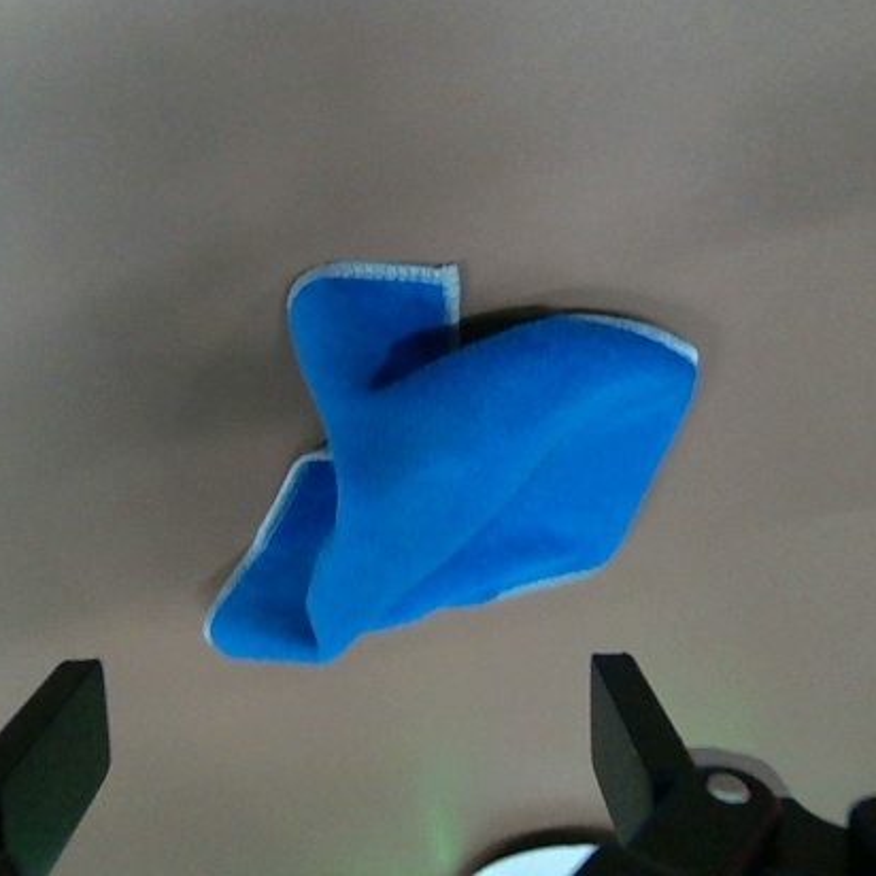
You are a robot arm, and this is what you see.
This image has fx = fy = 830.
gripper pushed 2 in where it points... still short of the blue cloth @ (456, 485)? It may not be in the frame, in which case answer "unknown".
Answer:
Yes
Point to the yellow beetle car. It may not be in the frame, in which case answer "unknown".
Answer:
unknown
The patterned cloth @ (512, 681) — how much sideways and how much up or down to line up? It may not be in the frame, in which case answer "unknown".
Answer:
unknown
